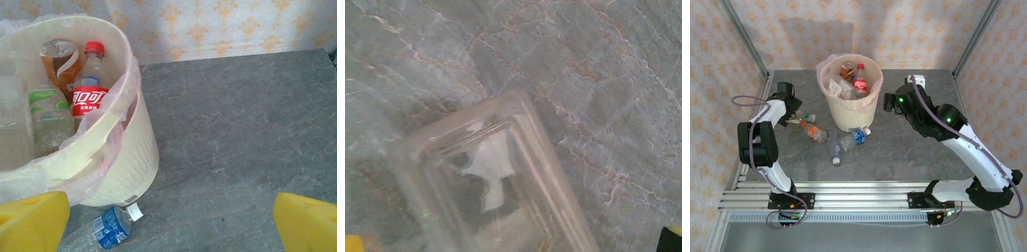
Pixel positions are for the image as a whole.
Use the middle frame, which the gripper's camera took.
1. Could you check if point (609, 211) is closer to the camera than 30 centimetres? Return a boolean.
True
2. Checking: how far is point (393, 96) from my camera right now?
Looks like 14.7 centimetres.
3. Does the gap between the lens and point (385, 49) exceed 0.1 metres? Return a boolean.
True
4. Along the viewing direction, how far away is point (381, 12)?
Close to 14.4 centimetres.
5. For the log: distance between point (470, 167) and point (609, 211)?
About 8.9 centimetres.
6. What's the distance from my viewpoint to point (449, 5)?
The depth is 15.3 centimetres.
